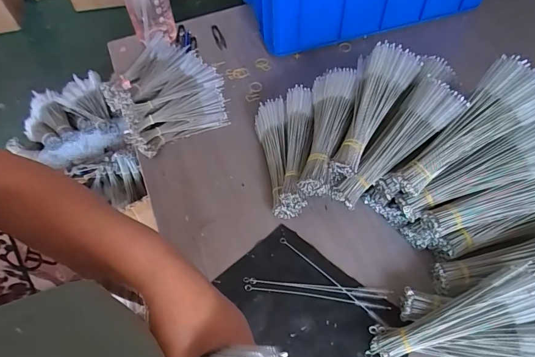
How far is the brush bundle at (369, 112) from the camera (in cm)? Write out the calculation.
Endpoints: (410, 51), (329, 178)
Actual size ≈ 25.7 cm
Size in the image = sqrt((410 - 329)^2 + (178 - 51)^2) = 151 px
Focal length ≈ 370 px
Distance = focal length * actual size / size in the image = 370 * 25.7 / 151 = 63.0 cm
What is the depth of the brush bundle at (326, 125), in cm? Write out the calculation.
Endpoints: (337, 68), (319, 195)
Actual size ≈ 22.9 cm
Size in the image = sqrt((337 - 319)^2 + (195 - 68)^2) = 128 px
Distance = focal length * actual size / size in the image = 370 * 22.9 / 128 = 66.2 cm
